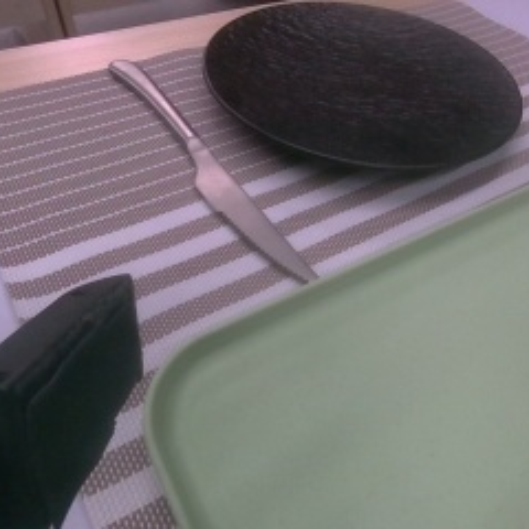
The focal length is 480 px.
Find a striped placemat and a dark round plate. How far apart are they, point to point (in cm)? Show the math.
Striped placemat: at (93, 210), depth ≈ 24.1 cm
Dark round plate: at (351, 80), depth ≈ 32.8 cm
Gap across the image ≈ 17.1 cm
Depth gap = 32.8 - 24.1 = 8.7 cm
Straight-line distance = √(gap across the image² + depth gap²) = √(17.1² + 8.7²) = 19.2 cm
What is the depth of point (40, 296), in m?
0.206
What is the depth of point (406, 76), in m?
0.338
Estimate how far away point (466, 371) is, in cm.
20.1
